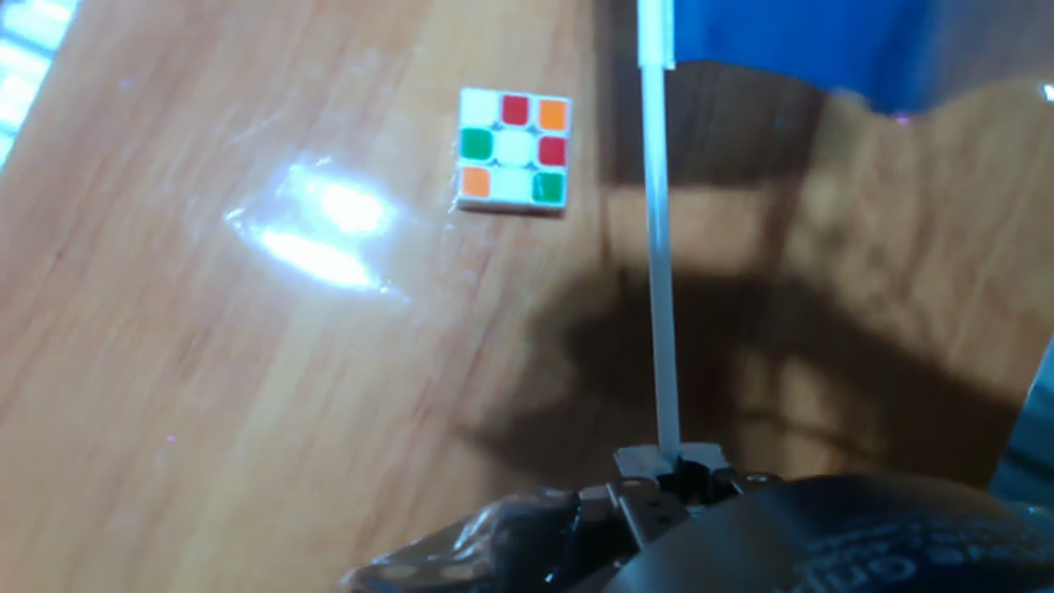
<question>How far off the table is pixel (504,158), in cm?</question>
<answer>Approx. 5.6cm.</answer>
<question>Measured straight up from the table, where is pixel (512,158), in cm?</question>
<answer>Approx. 5.6cm.</answer>
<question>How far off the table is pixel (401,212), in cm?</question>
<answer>Approx. 0.0cm.</answer>
